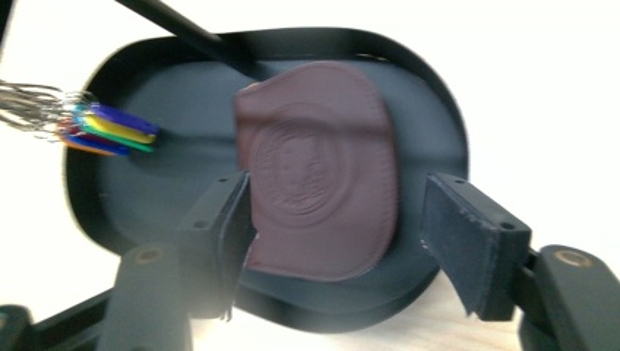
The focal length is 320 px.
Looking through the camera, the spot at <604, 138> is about 13.4 cm away.
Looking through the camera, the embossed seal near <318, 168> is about 17.3 cm away.
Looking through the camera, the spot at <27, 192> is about 31.2 cm away.
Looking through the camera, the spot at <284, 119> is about 18.1 cm away.
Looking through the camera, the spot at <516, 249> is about 6.9 cm away.
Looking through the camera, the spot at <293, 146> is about 18.0 cm away.
